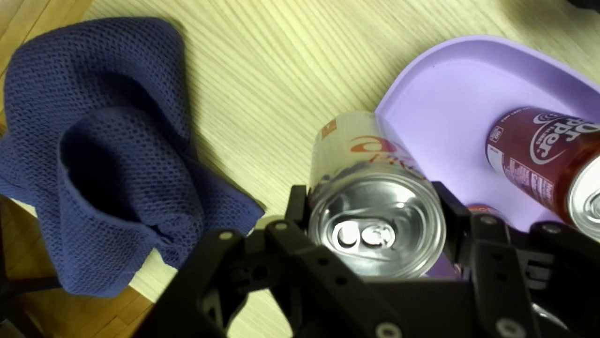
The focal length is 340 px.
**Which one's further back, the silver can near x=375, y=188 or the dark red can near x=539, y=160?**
The dark red can.

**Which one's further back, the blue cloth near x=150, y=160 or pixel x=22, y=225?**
Pixel x=22, y=225.

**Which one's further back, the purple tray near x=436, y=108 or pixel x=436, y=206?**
The purple tray near x=436, y=108.

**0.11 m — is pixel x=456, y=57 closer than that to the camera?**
No

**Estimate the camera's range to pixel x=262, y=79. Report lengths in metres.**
Somewhere near 0.277 m.

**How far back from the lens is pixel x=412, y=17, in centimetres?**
Estimated at 25.3 cm.

